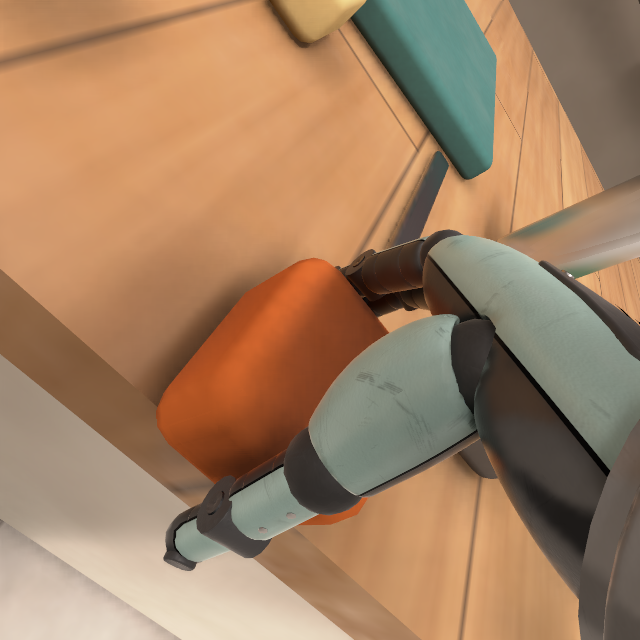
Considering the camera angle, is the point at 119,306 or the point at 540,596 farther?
the point at 540,596

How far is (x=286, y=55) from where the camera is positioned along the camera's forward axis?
0.26m

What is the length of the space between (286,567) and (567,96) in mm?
2154

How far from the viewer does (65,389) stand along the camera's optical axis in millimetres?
153

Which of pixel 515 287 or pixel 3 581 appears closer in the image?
pixel 515 287

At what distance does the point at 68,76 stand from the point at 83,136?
0.02 meters

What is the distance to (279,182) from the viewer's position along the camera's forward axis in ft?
0.70

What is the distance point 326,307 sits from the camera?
0.432ft

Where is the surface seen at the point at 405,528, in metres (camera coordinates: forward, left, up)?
(0.199, -0.038, -0.093)

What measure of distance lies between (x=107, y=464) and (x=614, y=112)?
2.17 metres

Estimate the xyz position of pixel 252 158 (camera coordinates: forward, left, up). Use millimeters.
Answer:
(205, 31, 75)

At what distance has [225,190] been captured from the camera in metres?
0.19

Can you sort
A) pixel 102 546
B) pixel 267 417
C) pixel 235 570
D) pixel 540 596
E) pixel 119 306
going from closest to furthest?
pixel 267 417 → pixel 119 306 → pixel 540 596 → pixel 235 570 → pixel 102 546

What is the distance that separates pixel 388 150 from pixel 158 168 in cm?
19.4

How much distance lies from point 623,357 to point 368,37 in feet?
1.17

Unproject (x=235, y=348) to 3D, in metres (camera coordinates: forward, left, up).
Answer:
(0.114, 0.022, -0.007)

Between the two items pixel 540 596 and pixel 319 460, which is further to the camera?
pixel 540 596

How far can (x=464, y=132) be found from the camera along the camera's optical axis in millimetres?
372

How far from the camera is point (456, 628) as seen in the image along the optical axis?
7.95 inches

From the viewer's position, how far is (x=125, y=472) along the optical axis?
34.2 centimetres

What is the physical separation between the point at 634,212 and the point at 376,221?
0.19m

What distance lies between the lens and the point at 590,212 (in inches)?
12.85

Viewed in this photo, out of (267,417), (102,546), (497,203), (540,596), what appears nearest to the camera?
(267,417)
